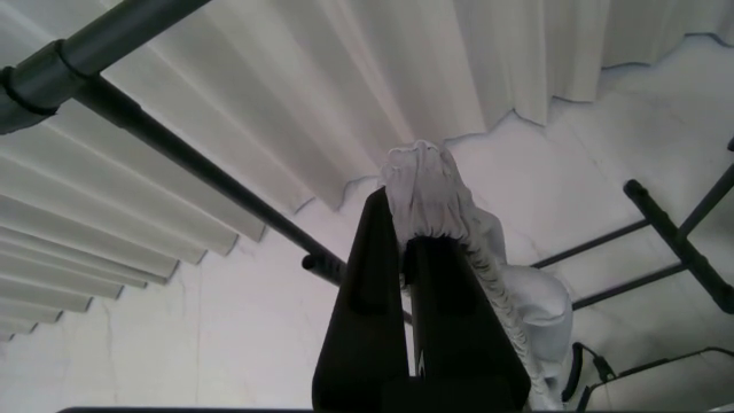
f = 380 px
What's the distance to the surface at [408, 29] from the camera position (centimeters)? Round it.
That's 100 cm.
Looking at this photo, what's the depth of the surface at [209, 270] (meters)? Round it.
The camera is 1.62 m from the surface at [209, 270].
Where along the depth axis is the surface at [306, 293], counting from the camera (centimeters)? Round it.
Roughly 139 cm.
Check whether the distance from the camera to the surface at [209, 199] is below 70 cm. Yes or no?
no
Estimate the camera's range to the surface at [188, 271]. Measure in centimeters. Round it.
That's 167 cm.
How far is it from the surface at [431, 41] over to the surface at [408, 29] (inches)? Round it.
My estimate is 3 in.
